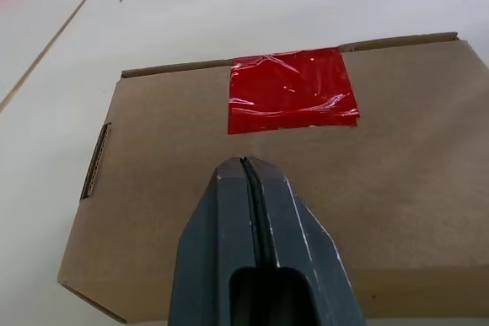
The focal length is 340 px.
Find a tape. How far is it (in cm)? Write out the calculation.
Pixel: (290, 100)
Edge pixels: (229, 94), (350, 86)
Size in the image = √((350 - 229)² + (94 - 86)²) = 121 px
Real size ≈ 4.3 cm
Distance = focal length · real size / size in the image = 340 · 4.3 / 121 = 12.1 cm
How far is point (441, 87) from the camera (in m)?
0.110
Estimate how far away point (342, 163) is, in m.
0.099
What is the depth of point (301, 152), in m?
0.105
